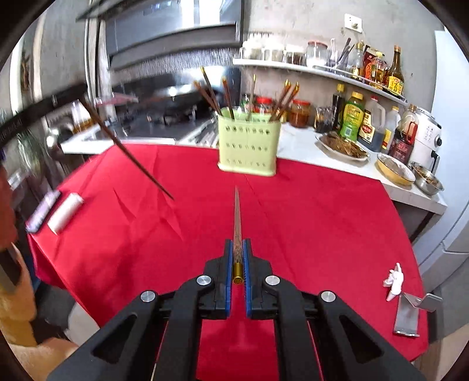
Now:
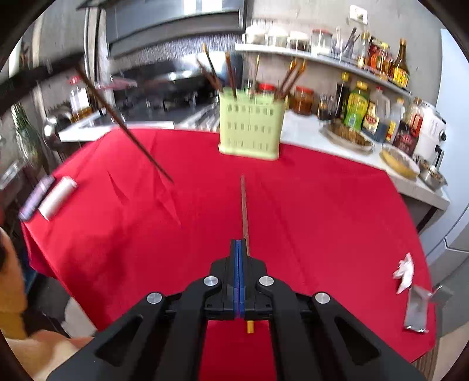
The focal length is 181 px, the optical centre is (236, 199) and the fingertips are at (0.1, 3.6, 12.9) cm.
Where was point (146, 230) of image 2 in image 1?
[152, 245]
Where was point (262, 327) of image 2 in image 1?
[257, 331]
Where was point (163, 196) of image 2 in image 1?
[167, 213]
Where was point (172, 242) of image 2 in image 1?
[176, 257]
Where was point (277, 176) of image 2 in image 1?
[274, 192]
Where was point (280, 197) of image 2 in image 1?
[276, 213]
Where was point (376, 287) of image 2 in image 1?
[367, 295]
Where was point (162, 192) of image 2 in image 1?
[166, 209]
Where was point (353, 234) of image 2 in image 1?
[345, 245]
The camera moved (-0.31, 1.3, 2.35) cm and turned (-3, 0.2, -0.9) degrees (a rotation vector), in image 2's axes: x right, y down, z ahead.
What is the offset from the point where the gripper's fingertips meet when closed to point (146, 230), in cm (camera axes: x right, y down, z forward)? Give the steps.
In image 1: (152, 245)
Lens distortion: too large to triangulate
Estimated depth ≈ 24.4 cm
Right of the camera ≈ -13.4 cm
Down from the camera ≈ 4.5 cm
Offset = (right, down, depth) - fingertips = (-13.4, 4.5, 24.4) - (0.1, 3.6, 12.9) = (-13.5, 0.9, 11.5) cm
If I closed now, would that point be between the fingertips? no
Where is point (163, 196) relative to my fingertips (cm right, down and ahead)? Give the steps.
In image 1: (167, 213)
Lens distortion: small
Corrected for the turn = (167, 213) rotated by (3, -0.2, 0.9) degrees = (166, 202)
Shift in y = 202 - 196 = 6 px, too small to triangulate
Estimated depth ≈ 29.8 cm
Right of the camera ≈ -12.7 cm
Down from the camera ≈ -0.7 cm
Offset = (right, down, depth) - fingertips = (-12.7, -0.7, 29.8) - (0.1, 3.6, 12.9) = (-12.8, -4.3, 16.9) cm
If I closed now, would that point be between the fingertips? no
